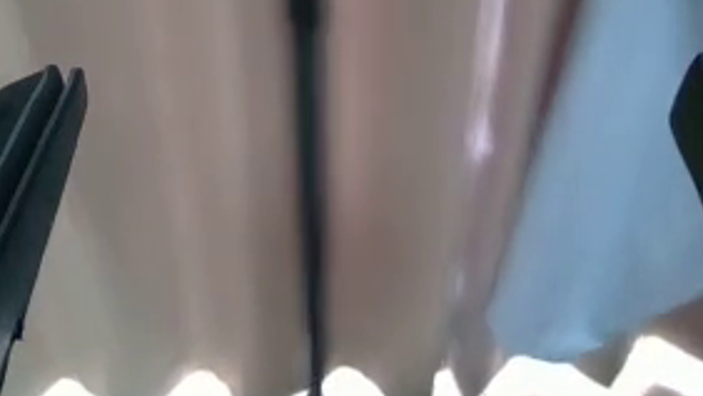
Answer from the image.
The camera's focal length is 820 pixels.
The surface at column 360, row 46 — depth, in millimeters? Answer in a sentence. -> Relative to the camera, the surface at column 360, row 46 sits at a depth of 735 millimeters.
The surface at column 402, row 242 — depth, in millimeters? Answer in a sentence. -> Relative to the camera, the surface at column 402, row 242 sits at a depth of 895 millimeters.
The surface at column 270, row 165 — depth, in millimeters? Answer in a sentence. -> Relative to the camera, the surface at column 270, row 165 sits at a depth of 788 millimeters.
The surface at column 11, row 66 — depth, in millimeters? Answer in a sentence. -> Relative to the camera, the surface at column 11, row 66 sits at a depth of 657 millimeters.
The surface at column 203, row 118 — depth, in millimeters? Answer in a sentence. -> Relative to the camera, the surface at column 203, row 118 sits at a depth of 751 millimeters.
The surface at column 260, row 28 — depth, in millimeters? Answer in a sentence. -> Relative to the camera, the surface at column 260, row 28 sits at a depth of 672 millimeters.
